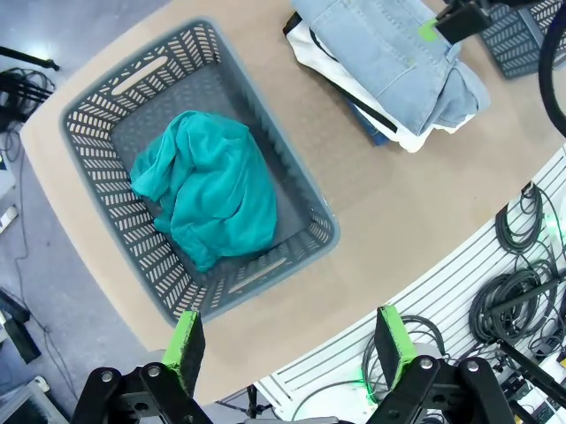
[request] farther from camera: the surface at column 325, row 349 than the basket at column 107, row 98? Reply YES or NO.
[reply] YES.
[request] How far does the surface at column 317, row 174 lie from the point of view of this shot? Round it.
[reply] ~46 cm.
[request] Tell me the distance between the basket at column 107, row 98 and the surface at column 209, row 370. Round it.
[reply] ~44 cm.
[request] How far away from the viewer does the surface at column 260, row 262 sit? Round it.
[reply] ~43 cm.
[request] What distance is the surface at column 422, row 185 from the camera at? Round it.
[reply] ~46 cm.
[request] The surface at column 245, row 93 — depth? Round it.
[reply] ~40 cm.
